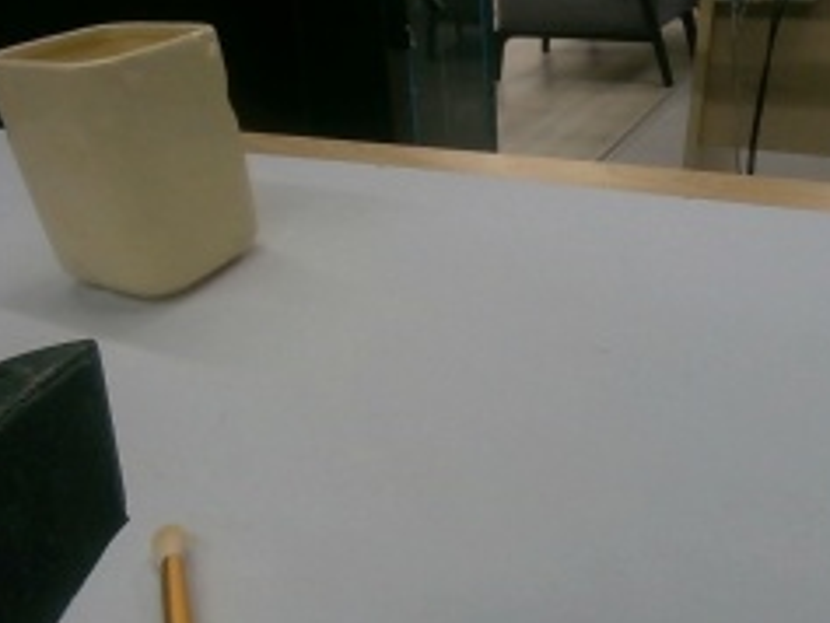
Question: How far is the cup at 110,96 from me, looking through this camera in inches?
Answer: 12.2 inches.

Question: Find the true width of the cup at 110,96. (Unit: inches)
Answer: 3.9 inches.

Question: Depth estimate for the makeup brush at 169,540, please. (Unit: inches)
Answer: 8.8 inches.

